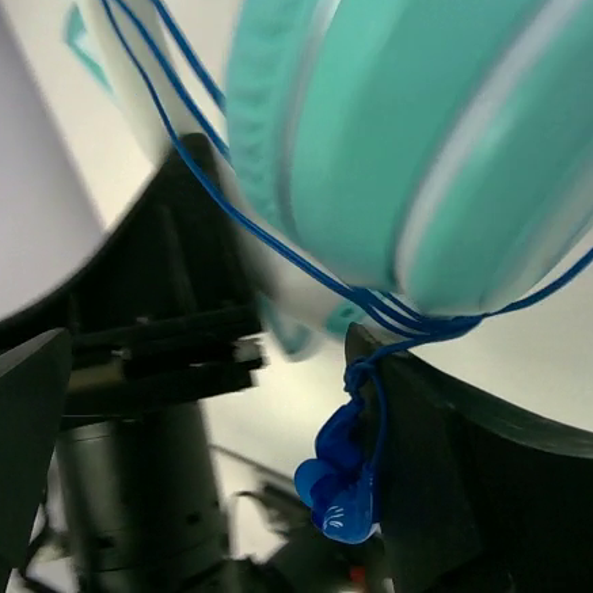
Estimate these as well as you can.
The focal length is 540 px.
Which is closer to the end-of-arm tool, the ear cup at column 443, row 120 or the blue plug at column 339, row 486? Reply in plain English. The jaws are nearer to one of the ear cup at column 443, row 120 and the blue plug at column 339, row 486, namely the blue plug.
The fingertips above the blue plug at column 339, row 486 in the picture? Yes.
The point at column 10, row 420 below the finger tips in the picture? Yes.
